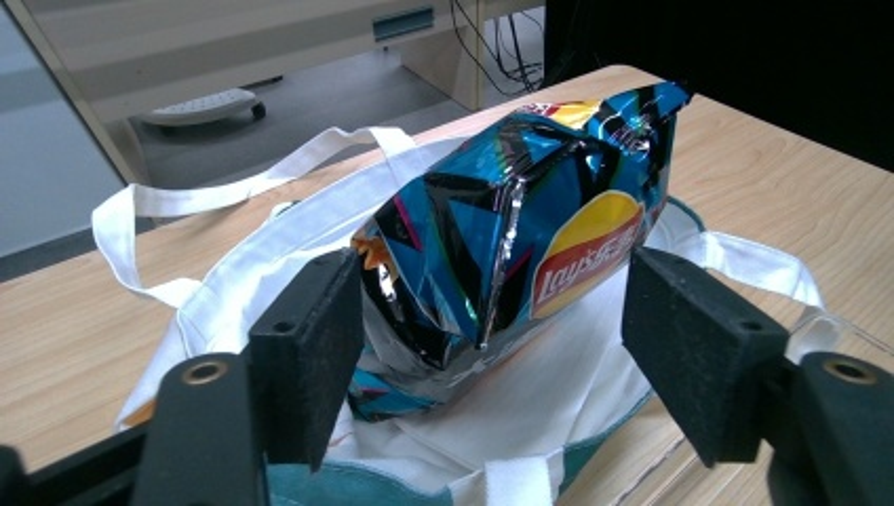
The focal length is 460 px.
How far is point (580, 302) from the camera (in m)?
0.258
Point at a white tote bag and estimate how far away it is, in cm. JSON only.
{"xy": [492, 466], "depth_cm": 16.3}
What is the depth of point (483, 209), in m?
0.138
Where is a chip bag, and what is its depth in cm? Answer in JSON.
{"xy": [504, 232], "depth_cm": 13.5}
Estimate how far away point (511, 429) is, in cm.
22.7
